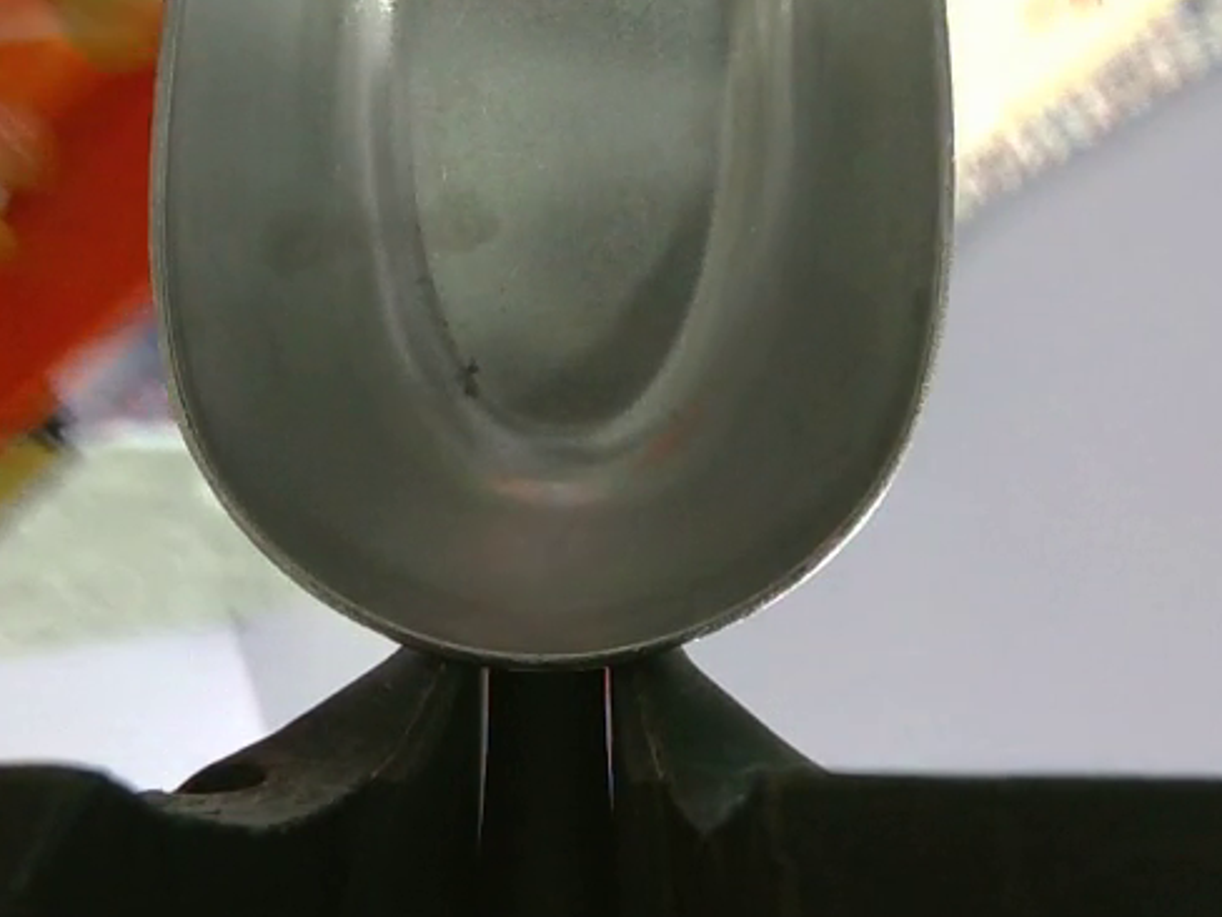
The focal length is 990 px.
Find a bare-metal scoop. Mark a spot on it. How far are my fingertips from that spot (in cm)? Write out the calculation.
Where the fingertips would meet: at (552, 590), depth ~ 14.9 cm
Bare-metal scoop: at (554, 204), depth ~ 12.3 cm
Forward = object depth - fingertip depth = 12.3 - 14.9 = -2.6 cm
Right of the fingertips ~ 0.1 cm
Down from the fingertips ~ -5.1 cm
Straight-line distance = sqrt(forward**2 + right**2 + down**2) = sqrt((-2.6)**2 + 0.1**2 + (-5.1)**2) = 5.7 cm
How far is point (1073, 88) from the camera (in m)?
0.411
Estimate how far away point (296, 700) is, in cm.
78.6
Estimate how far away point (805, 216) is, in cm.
11.7
